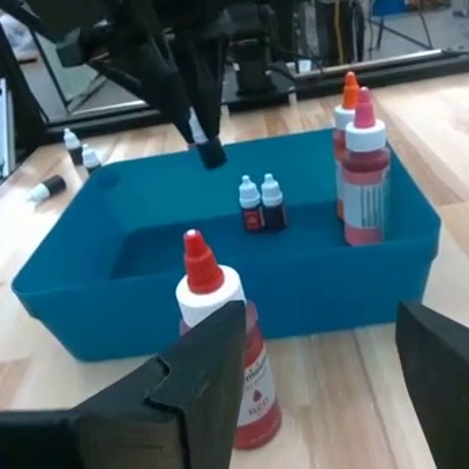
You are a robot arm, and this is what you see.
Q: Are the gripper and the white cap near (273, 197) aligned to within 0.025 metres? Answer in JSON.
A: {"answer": false}
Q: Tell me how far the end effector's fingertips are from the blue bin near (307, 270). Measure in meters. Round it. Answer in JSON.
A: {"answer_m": 0.13}
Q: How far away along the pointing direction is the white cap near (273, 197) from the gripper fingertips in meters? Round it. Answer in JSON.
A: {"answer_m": 0.26}
